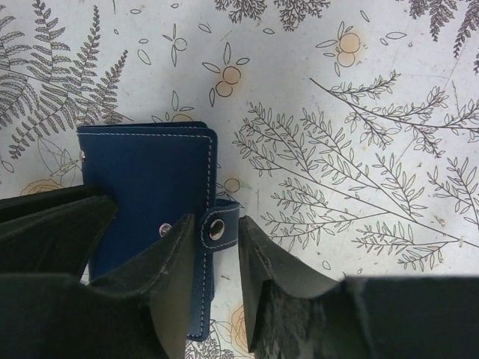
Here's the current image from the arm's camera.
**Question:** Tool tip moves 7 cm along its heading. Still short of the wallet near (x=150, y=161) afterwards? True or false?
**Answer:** False

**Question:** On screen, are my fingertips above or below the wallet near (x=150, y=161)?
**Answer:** Below

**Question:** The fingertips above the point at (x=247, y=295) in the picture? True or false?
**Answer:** True

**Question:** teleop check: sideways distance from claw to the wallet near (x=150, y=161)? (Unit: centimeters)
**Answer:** 3.2 cm to the left

